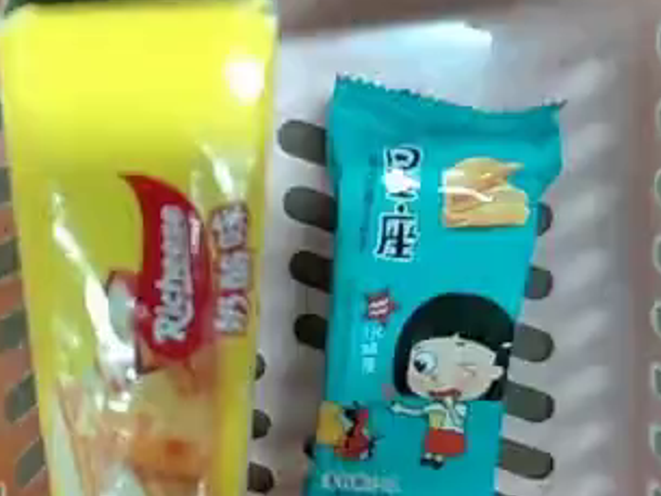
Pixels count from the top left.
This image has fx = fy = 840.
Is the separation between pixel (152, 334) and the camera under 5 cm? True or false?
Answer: false
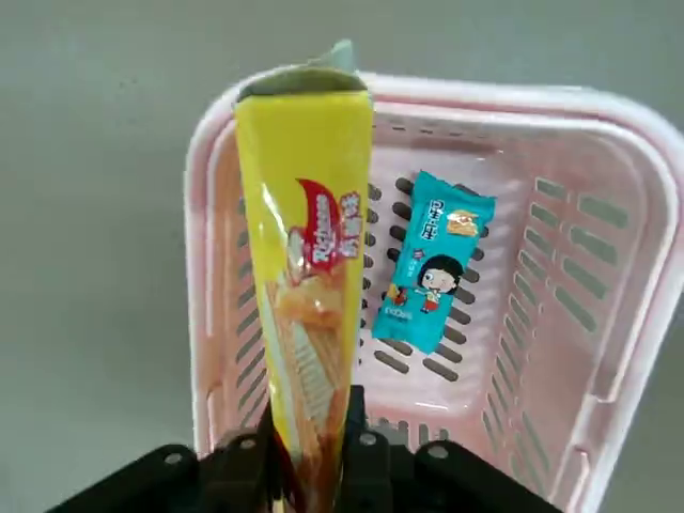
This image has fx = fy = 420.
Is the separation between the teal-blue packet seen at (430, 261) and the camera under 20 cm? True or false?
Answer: false
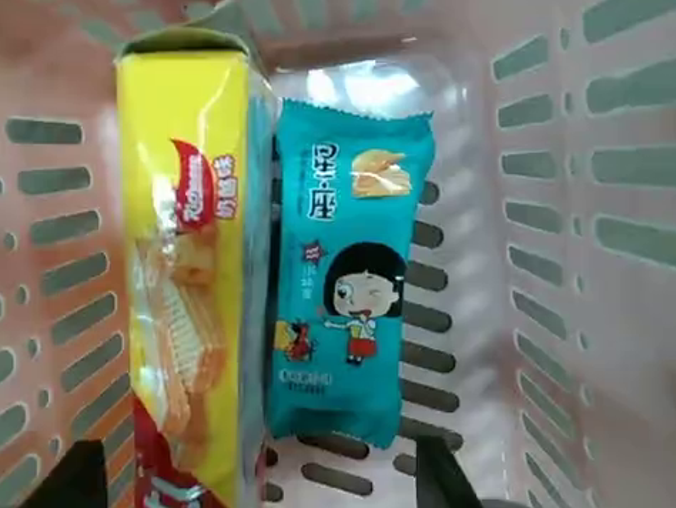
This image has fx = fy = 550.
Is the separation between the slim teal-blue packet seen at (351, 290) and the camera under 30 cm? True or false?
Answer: true
